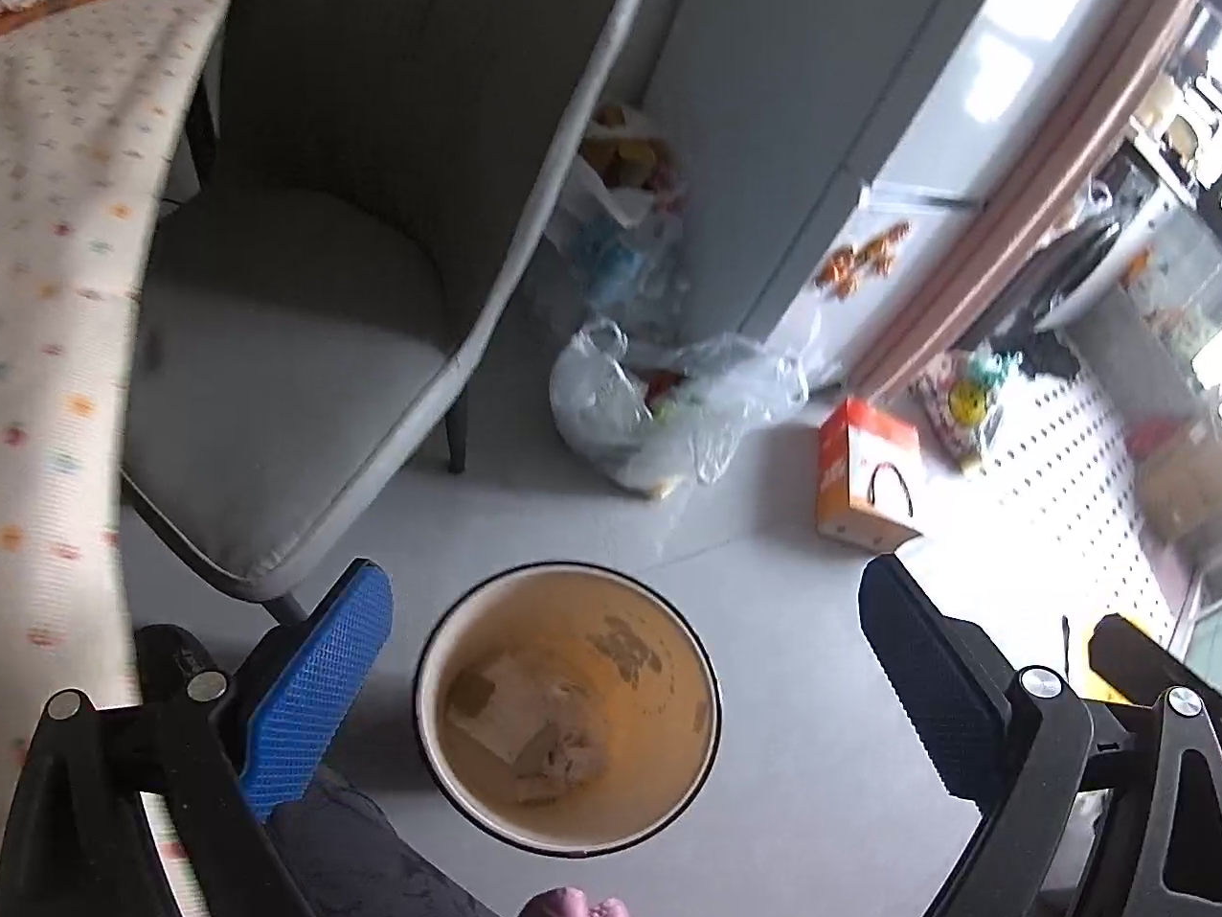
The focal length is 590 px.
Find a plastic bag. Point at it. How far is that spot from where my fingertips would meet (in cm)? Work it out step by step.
Where the fingertips would meet: pixel (620, 552), depth ≈ 13.1 cm
Plastic bag: pixel (662, 426), depth ≈ 89.7 cm
Forward = object depth - fingertip depth = 89.7 - 13.1 = 76.6 cm
Right of the fingertips ≈ 6.1 cm
Down from the fingertips ≈ 0.8 cm
Total distance = √(forward² + right² + down²) = √(76.6² + 6.1² + 0.8²) = 76.8 cm
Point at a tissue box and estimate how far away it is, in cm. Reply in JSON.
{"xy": [870, 452], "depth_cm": 108.2}
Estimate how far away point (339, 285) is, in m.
0.529
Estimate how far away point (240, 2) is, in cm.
42.5
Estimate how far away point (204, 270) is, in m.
0.484
